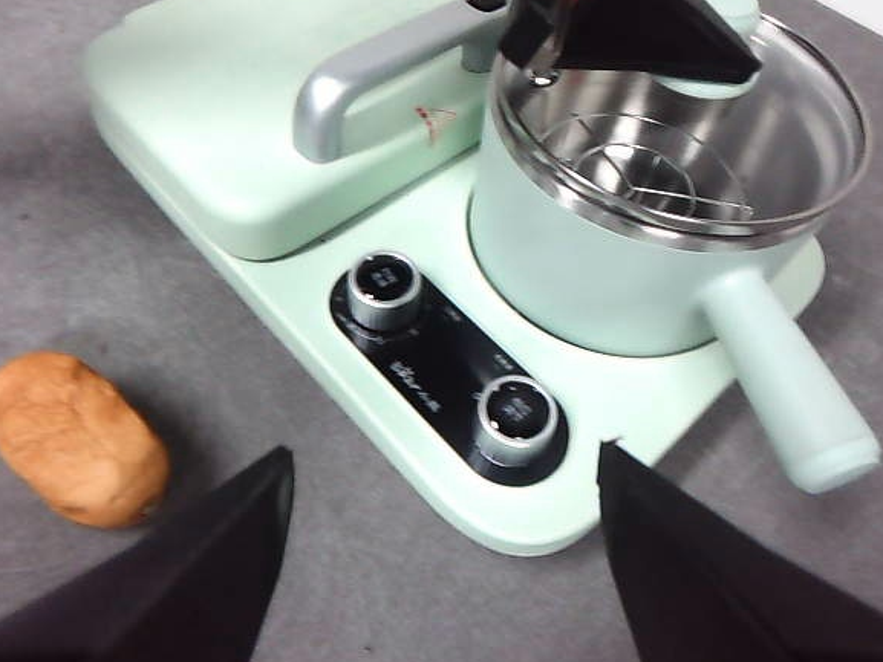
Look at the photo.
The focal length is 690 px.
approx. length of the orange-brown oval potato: 9 cm.
